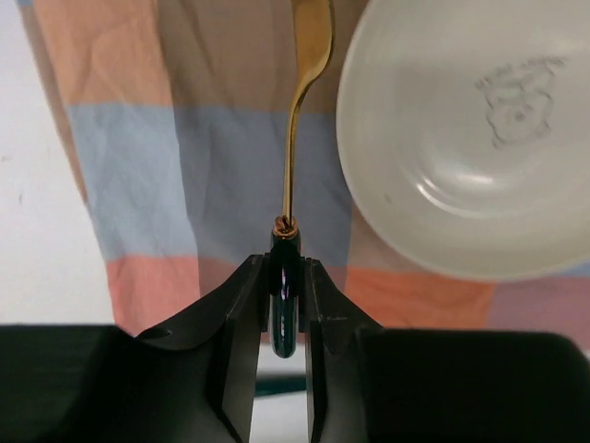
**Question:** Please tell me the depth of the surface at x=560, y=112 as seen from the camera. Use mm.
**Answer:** ~198 mm

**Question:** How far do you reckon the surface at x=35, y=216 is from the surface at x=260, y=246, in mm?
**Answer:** ~146 mm

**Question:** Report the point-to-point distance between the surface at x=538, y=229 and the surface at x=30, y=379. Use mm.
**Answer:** ~263 mm

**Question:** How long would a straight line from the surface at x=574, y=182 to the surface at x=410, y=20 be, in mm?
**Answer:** ~138 mm

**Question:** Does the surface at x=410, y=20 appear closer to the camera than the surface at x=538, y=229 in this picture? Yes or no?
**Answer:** yes

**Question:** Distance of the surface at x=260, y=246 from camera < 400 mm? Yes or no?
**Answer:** yes

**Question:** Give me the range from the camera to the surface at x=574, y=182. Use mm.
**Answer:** ~217 mm

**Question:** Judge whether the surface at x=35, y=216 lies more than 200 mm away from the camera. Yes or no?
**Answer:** yes

